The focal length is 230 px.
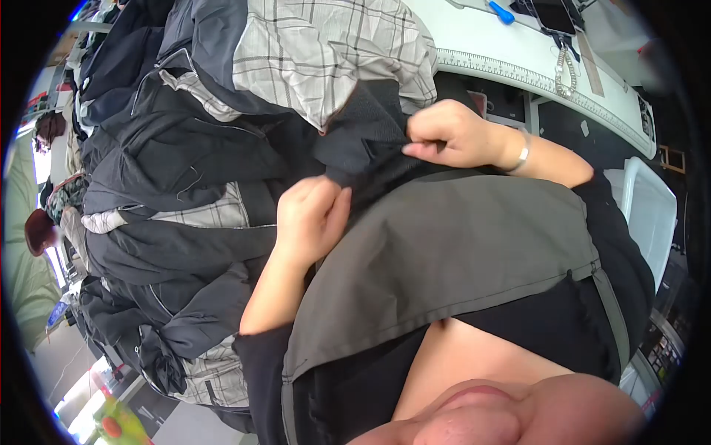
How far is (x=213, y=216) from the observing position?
0.340 meters

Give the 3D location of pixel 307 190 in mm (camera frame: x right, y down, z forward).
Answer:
(-47, -39, 226)

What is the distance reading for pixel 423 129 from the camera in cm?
20.2

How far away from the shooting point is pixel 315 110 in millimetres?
188

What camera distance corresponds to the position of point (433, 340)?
0.176 m

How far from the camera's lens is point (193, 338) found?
291 mm

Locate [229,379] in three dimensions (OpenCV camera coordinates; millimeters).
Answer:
(-270, 327, 361)

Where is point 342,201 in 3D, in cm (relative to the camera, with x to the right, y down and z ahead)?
(-1.2, -2.9, 24.2)

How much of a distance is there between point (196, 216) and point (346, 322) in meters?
0.319

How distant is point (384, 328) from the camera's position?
0.165 meters

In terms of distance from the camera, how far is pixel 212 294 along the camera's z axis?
326mm

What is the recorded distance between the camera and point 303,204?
22.3 cm

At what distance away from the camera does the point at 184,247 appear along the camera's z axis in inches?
11.60
